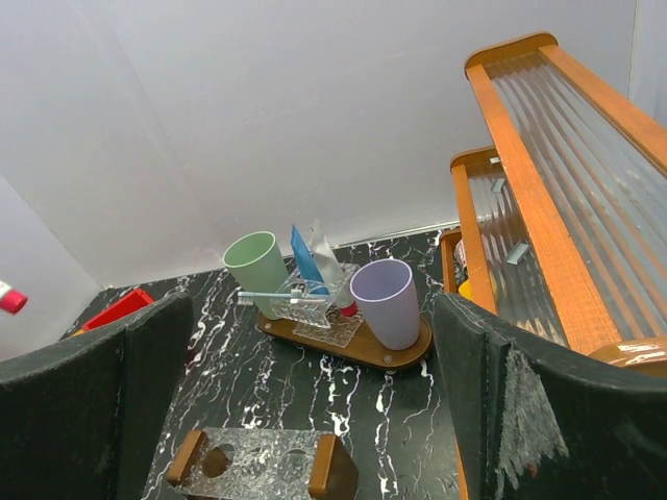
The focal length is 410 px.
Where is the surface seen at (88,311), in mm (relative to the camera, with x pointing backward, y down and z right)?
(-976, 139, -591)

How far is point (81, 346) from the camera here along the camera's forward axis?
3.49 inches

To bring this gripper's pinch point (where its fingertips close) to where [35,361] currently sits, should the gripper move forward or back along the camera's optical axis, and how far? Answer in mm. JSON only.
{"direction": "back", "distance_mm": 69}

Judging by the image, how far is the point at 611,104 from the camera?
0.330m

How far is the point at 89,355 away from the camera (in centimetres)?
8.4

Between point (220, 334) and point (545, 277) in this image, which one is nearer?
point (545, 277)

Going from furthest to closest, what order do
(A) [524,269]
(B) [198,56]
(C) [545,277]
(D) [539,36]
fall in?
(B) [198,56] > (D) [539,36] > (A) [524,269] > (C) [545,277]

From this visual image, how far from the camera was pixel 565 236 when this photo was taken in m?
0.225

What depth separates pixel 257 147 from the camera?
0.773 m

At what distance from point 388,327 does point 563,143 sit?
28.3 centimetres

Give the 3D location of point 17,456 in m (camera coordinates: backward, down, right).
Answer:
(-0.064, 0.032, -0.050)

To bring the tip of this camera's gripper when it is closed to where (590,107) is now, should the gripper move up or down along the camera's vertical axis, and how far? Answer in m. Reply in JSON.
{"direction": "up", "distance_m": 0.142}

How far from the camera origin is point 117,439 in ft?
0.307

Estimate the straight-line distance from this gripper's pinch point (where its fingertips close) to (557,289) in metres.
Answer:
0.127

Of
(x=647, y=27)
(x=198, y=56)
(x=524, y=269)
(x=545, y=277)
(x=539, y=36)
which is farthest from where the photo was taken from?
(x=198, y=56)

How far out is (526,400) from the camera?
81 mm

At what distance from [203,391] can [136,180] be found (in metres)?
0.478

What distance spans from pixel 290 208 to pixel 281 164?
9.8cm

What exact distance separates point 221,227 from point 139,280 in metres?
0.296

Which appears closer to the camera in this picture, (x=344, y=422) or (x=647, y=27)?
(x=344, y=422)

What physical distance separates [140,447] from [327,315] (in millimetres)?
534

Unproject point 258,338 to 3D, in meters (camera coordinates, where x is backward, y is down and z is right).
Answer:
(-0.693, 0.142, -0.127)

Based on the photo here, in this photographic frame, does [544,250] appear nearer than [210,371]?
Yes

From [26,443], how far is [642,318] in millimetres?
221

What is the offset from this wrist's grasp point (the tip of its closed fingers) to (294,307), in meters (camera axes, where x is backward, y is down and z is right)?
(-0.403, 0.056, -0.046)

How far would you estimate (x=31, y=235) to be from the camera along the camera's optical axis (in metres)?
0.924

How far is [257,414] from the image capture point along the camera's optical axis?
0.566m
